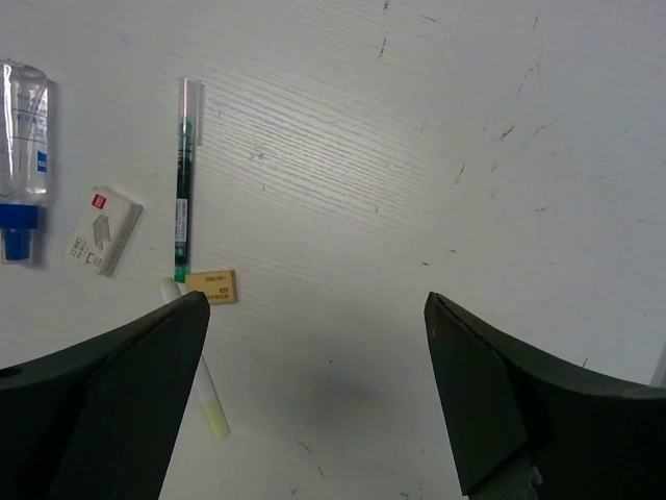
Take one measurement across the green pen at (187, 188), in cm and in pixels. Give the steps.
Actual size ≈ 13.7 cm
Opposite edges: (185, 275), (191, 81)
Apparent size = √((191 - 185)² + (275 - 81)²) = 194 px
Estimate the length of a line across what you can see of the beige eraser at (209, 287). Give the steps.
Actual size ≈ 3.3 cm
Opposite edges: (188, 290), (235, 285)
Apparent size = √((235 - 188)² + (290 - 285)²) = 47 px
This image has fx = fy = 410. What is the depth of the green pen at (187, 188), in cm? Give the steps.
Distance = focal length × actual size / apparent size = 410 × 13.7 / 194 = 29.0 cm
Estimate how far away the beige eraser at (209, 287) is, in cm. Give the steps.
Distance = focal length × actual size / apparent size = 410 × 3.3 / 47 = 28.8 cm
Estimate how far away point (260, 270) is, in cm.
29.3
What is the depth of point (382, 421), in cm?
30.0
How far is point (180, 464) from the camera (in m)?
0.30
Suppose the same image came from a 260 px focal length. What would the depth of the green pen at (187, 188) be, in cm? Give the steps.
Distance = focal length × actual size / apparent size = 260 × 13.7 / 194 = 18.4 cm
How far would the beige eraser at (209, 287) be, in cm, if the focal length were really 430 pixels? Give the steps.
Distance = focal length × actual size / apparent size = 430 × 3.3 / 47 = 30.2 cm
